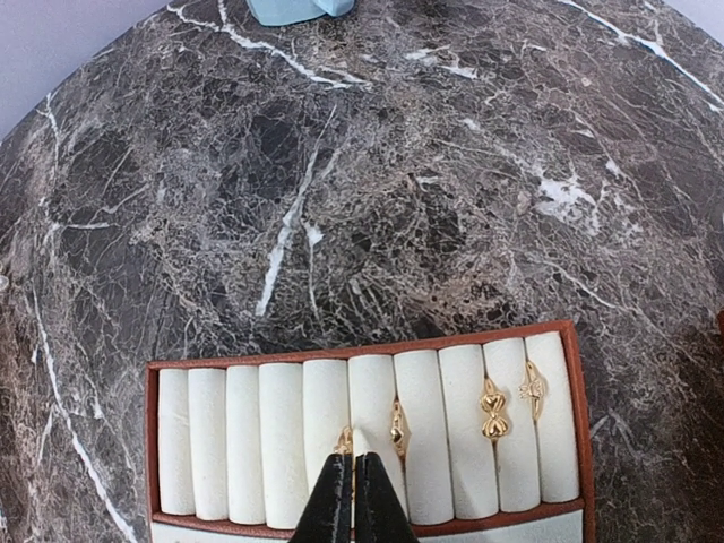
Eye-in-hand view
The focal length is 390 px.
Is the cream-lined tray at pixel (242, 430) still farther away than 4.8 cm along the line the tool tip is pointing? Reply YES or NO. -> NO
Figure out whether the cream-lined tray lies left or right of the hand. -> Left
